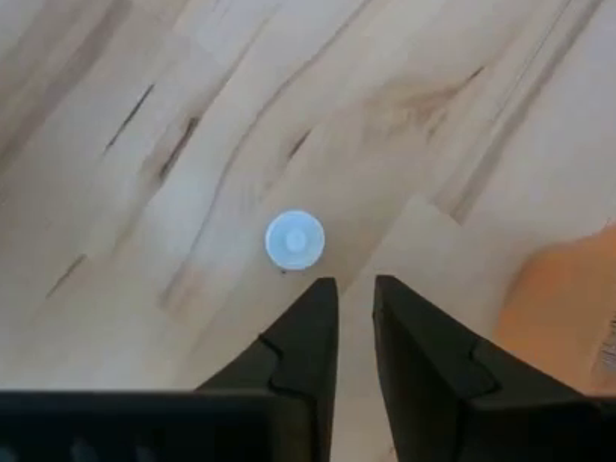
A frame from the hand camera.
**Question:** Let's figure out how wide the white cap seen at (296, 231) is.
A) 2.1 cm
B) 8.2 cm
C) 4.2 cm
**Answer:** A

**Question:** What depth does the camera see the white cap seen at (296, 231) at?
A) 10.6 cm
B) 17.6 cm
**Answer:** B

